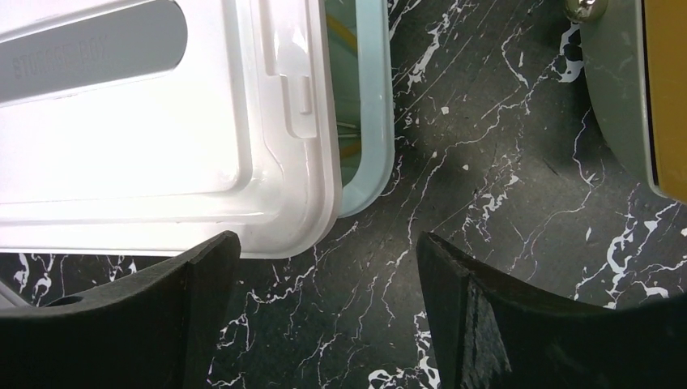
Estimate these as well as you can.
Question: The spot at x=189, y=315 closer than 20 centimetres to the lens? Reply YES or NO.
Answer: YES.

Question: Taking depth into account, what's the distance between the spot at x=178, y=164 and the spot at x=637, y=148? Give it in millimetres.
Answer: 229

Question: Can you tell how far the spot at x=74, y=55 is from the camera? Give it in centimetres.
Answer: 17.8

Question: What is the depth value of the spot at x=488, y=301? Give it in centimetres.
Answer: 7.7

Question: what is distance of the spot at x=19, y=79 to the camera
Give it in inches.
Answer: 7.6

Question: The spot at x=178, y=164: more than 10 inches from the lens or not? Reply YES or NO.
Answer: NO.

